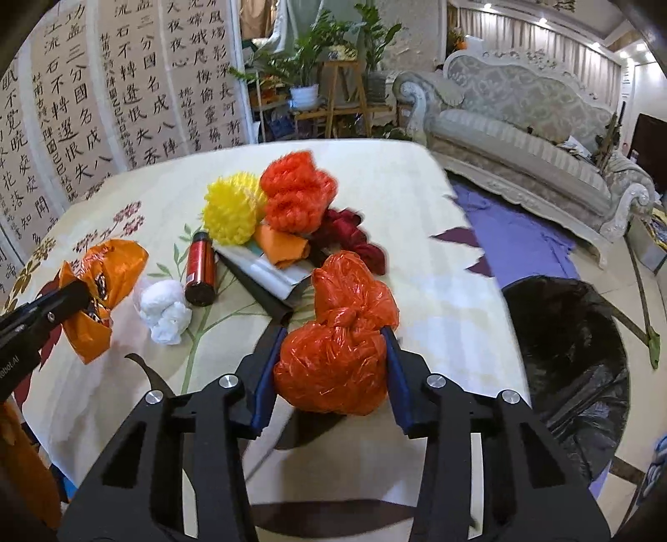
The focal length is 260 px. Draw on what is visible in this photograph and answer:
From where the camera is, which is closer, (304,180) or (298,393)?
(298,393)

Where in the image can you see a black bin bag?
(571, 359)

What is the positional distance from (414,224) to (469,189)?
60.37 inches

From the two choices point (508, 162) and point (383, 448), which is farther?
point (508, 162)

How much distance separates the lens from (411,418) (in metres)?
0.06

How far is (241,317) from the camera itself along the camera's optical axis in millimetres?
164

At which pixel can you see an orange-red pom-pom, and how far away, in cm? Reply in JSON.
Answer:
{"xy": [298, 192], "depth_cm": 16.6}

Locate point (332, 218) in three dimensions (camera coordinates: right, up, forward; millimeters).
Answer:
(-1, 38, 189)

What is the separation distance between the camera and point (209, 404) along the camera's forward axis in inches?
2.48

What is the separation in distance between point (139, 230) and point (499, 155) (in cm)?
162.4

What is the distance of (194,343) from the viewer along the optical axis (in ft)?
0.49

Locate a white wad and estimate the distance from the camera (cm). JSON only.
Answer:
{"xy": [165, 311], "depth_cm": 14.0}

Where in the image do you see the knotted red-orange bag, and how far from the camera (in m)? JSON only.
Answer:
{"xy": [336, 350], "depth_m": 0.092}

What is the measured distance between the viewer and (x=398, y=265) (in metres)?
0.19

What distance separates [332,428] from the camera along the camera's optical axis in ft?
0.38

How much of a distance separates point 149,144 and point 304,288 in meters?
1.06

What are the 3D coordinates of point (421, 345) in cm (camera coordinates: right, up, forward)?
(5.2, -4.6, 14.4)

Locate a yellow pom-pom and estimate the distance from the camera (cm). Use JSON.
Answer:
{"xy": [229, 213], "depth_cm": 17.5}

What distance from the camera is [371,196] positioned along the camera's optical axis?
260mm

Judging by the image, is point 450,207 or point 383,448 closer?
point 383,448

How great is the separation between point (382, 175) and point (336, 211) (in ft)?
0.44

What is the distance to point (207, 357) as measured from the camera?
143mm

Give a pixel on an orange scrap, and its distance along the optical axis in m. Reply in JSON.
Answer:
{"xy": [282, 248], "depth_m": 0.176}
